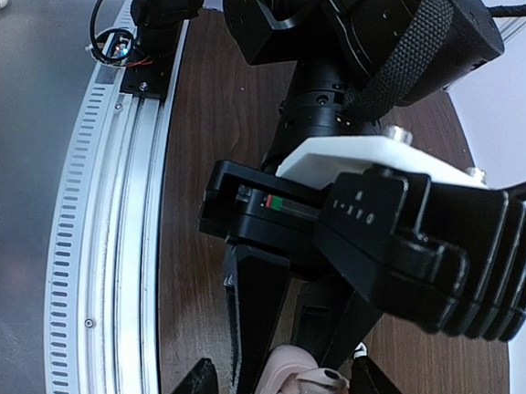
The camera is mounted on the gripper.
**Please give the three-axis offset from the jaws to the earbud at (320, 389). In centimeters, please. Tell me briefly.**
The earbud at (320, 389) is 1.3 centimeters right, 1.2 centimeters down and 0.1 centimeters forward.

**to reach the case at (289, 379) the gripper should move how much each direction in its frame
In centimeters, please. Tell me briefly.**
That's 0.2 centimeters right, 1.2 centimeters down and 0.6 centimeters forward.

